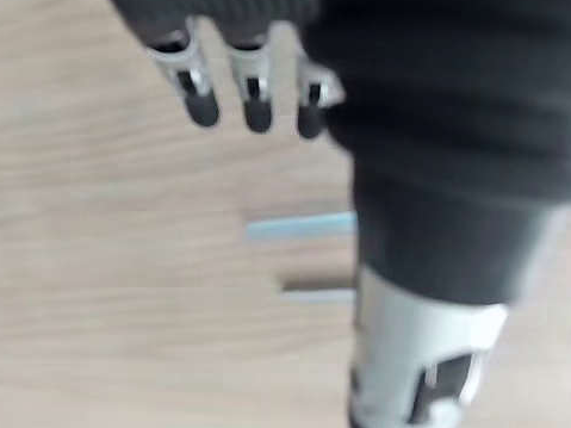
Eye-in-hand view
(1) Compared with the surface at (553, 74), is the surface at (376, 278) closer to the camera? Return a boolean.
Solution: False
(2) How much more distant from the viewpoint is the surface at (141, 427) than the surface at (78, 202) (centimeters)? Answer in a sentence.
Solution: The surface at (141, 427) is farther from the camera than the surface at (78, 202) by 7.9 centimeters.
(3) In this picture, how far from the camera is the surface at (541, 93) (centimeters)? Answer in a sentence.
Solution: From where the picture was taken, the surface at (541, 93) is about 4.0 centimeters away.
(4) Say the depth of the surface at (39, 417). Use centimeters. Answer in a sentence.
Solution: The surface at (39, 417) lies at roughly 43.5 centimeters from the camera.
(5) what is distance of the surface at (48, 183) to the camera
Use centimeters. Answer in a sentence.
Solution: Judging by eye, the surface at (48, 183) is 31.1 centimeters from the camera.
